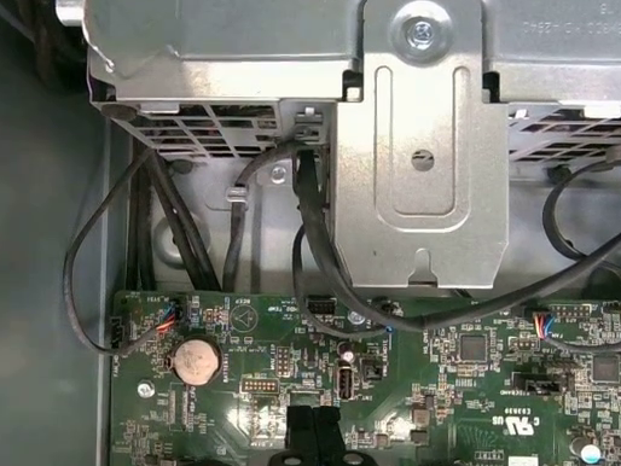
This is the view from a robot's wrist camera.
the depth at the green board at (161, 426) (mm)?
Answer:
211 mm
Depth to the spot at (280, 133), please. Report lengths in mm.
Answer:
176 mm
Give me the depth of the grey metal drive cage at (413, 159). Report lengths in mm.
Answer:
138 mm
Depth of the round coin battery at (197, 360) from the viewer (mm)?
Answer:
207 mm
Not the pixel distance, the real one: how far is the grey metal drive cage at (413, 159) from the round coin battery at (197, 360) (mm)?
Answer:
129 mm
From where this photo was taken, how far away is the spot at (297, 429) (mm)?
Answer:
132 mm
